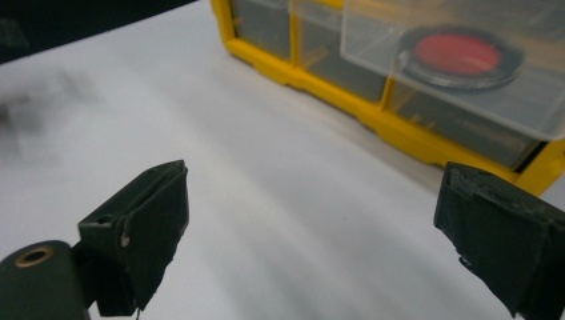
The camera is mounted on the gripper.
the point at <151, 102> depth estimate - 358 millimeters
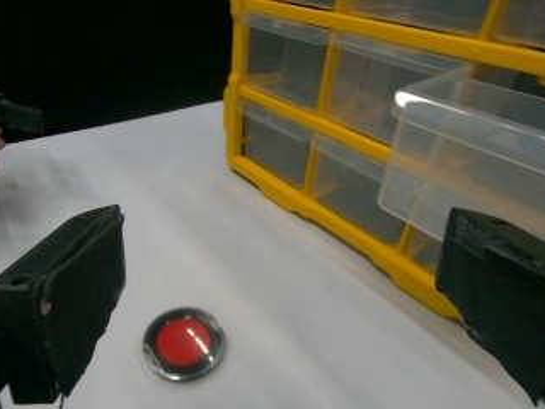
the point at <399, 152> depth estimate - 229 millimeters
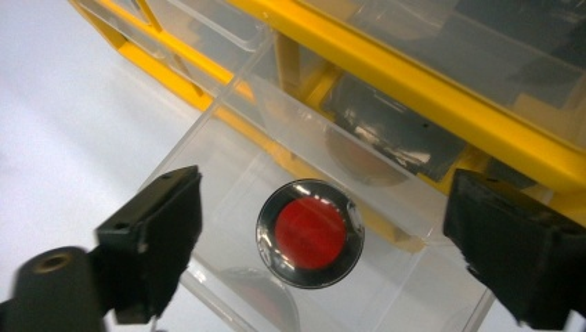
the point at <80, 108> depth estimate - 349 millimeters
